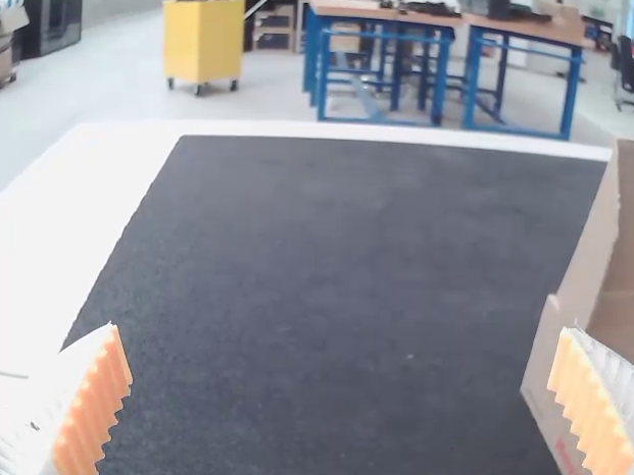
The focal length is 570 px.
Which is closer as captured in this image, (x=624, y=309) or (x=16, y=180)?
(x=624, y=309)

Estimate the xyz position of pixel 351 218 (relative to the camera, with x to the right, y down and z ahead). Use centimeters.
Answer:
(4.2, -2.3, 68.3)

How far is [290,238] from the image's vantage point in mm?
624

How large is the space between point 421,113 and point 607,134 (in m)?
1.869

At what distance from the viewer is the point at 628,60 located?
530.5 centimetres

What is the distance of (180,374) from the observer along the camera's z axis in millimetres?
406

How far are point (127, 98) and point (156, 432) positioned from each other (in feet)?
14.727

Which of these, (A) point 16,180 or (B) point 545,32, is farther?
(B) point 545,32

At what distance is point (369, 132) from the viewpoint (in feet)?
3.437

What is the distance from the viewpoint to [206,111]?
4.029 meters

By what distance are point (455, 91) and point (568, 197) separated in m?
4.089

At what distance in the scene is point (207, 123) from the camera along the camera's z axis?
104.9 centimetres

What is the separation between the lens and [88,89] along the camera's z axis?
4.776m

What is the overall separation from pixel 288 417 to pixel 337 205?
38.1 cm

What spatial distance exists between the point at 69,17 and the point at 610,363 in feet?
25.671

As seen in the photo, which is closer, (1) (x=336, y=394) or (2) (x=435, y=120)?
(1) (x=336, y=394)

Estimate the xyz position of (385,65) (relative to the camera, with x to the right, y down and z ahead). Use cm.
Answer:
(61.0, -157.0, 490.2)

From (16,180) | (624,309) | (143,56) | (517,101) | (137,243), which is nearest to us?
(624,309)

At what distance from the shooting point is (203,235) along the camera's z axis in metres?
0.619

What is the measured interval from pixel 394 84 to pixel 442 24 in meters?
1.377

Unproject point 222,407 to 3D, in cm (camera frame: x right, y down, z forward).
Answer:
(-6.8, 11.9, 37.8)

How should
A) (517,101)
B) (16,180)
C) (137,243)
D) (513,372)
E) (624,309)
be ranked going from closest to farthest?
(624,309) → (513,372) → (137,243) → (16,180) → (517,101)

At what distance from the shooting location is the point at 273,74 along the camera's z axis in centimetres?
535.2
